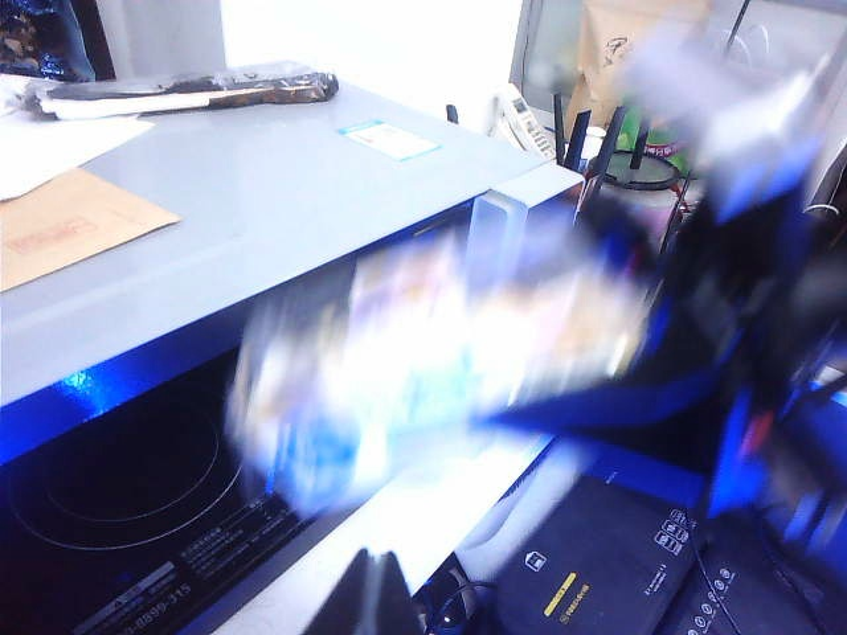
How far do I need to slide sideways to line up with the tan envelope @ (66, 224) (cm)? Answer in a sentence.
Relative to the jaws, the side-to-side position of the tan envelope @ (66, 224) is 16.4 centimetres left.
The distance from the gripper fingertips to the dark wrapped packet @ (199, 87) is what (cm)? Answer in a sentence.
Right now, the dark wrapped packet @ (199, 87) is 42.6 centimetres from the gripper tips.
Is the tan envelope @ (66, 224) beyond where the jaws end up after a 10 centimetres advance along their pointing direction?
Yes.
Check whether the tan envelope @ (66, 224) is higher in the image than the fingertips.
Yes.
